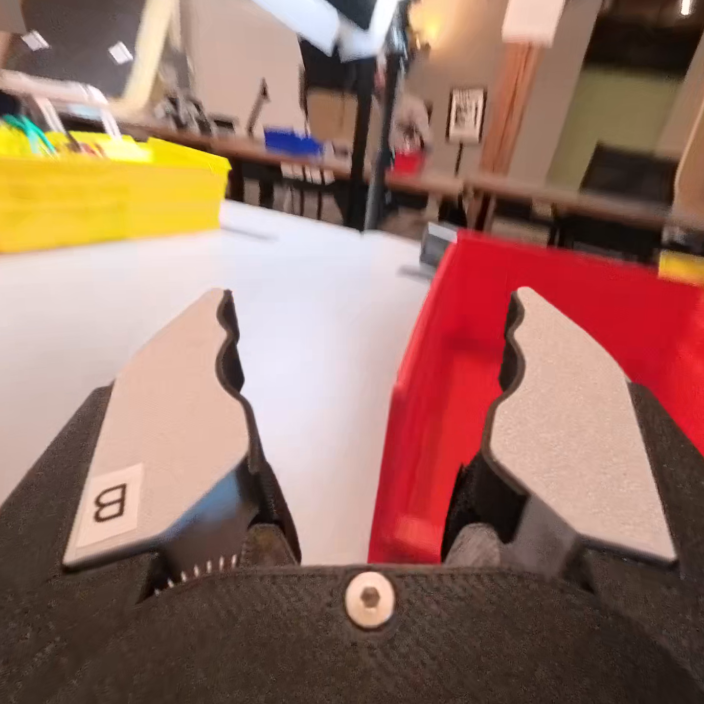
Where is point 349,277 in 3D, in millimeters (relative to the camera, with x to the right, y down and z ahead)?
(-1, -99, 528)

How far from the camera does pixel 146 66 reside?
64.3 centimetres

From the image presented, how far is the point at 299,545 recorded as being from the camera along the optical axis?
0.656ft

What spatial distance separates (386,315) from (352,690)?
0.401 metres

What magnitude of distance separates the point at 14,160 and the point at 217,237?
233 mm

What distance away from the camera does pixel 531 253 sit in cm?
35.4

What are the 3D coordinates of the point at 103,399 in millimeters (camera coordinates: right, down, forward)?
(-50, 9, 87)

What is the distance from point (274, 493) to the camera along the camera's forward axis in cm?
22.3

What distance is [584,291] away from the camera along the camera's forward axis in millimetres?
353

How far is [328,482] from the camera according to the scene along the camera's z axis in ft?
0.770

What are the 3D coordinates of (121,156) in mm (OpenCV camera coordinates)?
(-367, -316, 657)

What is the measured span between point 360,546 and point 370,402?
113 millimetres

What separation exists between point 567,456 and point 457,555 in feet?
0.091

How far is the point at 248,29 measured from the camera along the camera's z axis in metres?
4.405

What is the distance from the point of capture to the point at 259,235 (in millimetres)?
636

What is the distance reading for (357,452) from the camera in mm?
257
